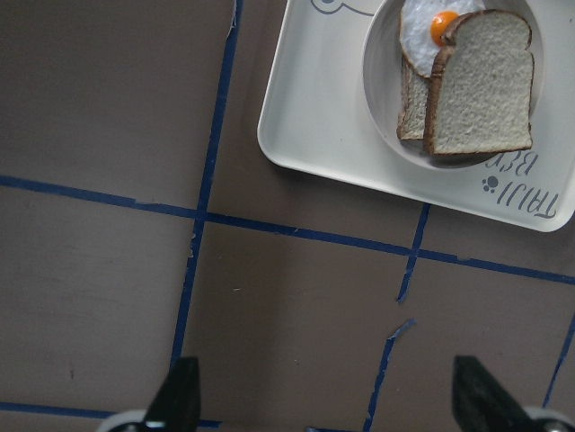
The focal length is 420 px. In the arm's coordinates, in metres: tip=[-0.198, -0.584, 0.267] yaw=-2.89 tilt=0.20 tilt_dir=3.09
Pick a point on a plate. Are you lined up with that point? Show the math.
Plate: pixel (318, 130)
Going straight down, the gripper lands at: (252, 228)
Offset right in the picture ≈ 0.070 m
Offset up in the picture ≈ 0.100 m
Picture right, in the arm's axes = (cos(yaw), sin(yaw)) = (cos(-2.89), sin(-2.89)) = (-0.969, -0.249)
Picture up, in the arm's axes = (-sin(yaw), cos(yaw)) = (0.249, -0.969)
Move = offset right * picture right + offset up * picture up = 0.070 * (-0.969, -0.249) + 0.100 * (0.249, -0.969) = (-0.043, -0.114) m
Target = tip + move = (-0.198, -0.584) + (-0.043, -0.114) = (-0.241, -0.698) m
Distance to move = sqrt((-0.043)^2 + (-0.114)^2) = 0.122 m
Lined up (within 0.02 m)? 0.122 >= 0.02, so no
